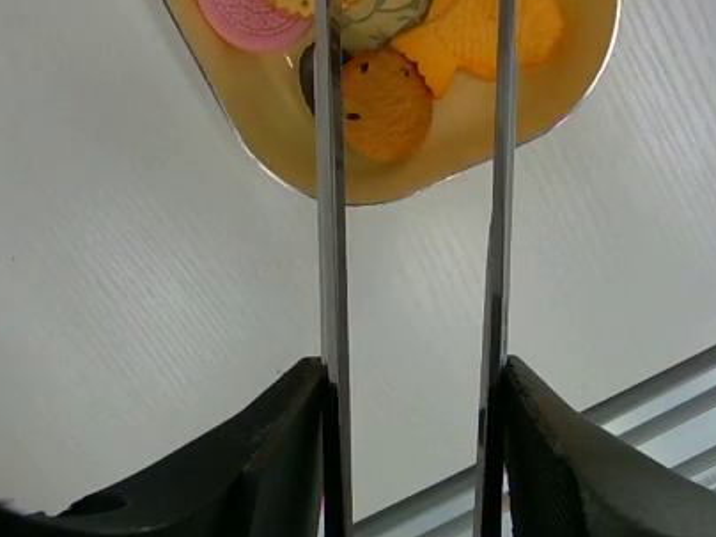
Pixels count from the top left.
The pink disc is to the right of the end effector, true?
No

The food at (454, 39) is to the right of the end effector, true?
Yes

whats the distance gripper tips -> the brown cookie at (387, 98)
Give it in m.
0.137

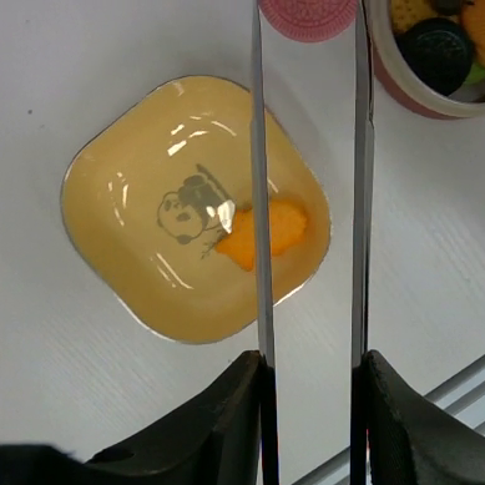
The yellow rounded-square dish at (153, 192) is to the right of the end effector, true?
No

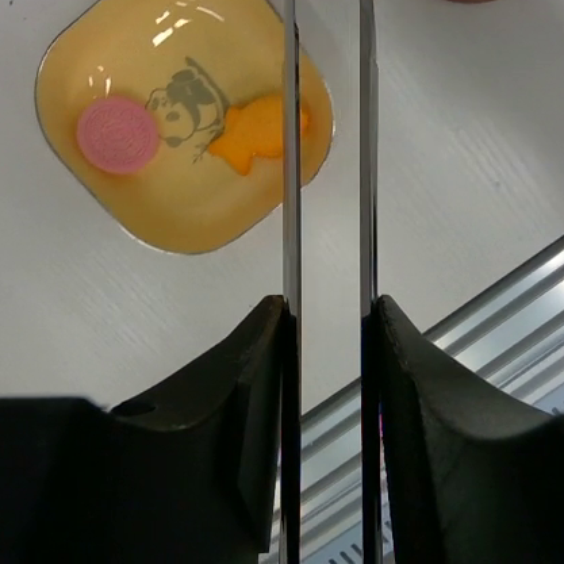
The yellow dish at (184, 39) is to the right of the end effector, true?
No

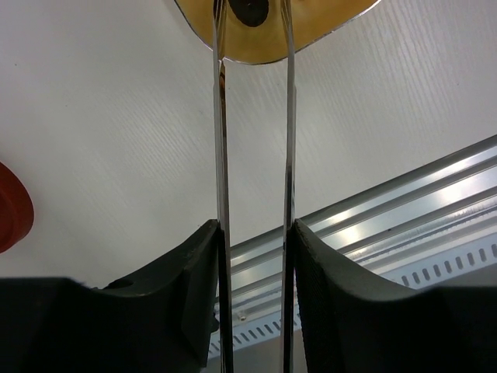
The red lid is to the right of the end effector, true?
No

